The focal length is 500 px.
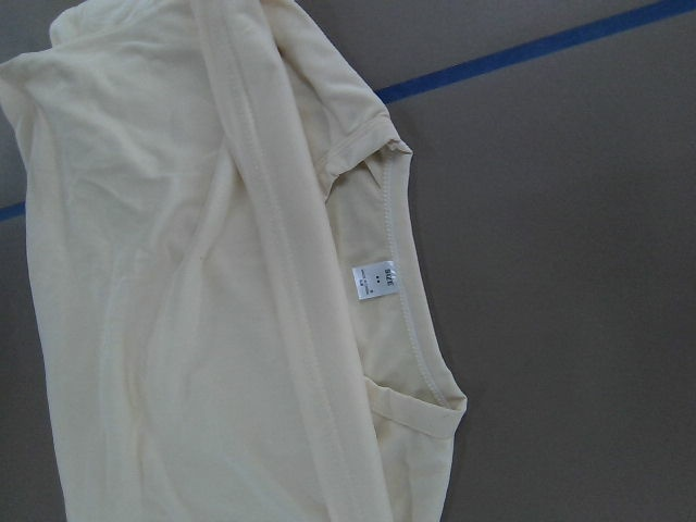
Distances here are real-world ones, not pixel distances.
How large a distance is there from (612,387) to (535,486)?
0.072 m

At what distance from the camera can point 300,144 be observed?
1.056 ft

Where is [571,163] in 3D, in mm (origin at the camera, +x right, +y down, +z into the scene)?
(125, -54, 282)

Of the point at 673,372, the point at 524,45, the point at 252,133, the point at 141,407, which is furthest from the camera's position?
the point at 141,407

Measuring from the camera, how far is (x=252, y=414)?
0.334 m

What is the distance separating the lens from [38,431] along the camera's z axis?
386 mm

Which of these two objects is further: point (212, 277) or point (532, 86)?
point (212, 277)

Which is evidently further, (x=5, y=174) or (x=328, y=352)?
(x=5, y=174)

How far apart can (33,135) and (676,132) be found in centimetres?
44.1

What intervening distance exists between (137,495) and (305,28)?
32.9 centimetres

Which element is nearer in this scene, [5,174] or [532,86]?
[532,86]

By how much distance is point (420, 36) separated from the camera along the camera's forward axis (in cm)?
30.6

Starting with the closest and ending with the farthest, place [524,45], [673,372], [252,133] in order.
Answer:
[673,372]
[524,45]
[252,133]

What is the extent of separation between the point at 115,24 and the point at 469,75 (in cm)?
26.0

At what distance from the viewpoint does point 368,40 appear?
1.034 feet

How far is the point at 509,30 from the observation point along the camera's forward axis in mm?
292

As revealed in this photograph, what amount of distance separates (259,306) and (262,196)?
0.238ft

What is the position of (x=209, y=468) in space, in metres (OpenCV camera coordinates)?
(-0.095, 0.142, 0.341)

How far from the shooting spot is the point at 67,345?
375 millimetres

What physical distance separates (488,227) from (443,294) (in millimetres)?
48

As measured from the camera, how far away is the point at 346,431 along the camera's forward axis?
0.315m

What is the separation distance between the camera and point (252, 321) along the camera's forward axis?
13.15 inches

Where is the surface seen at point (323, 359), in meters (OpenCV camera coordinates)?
(-0.016, 0.063, 0.317)
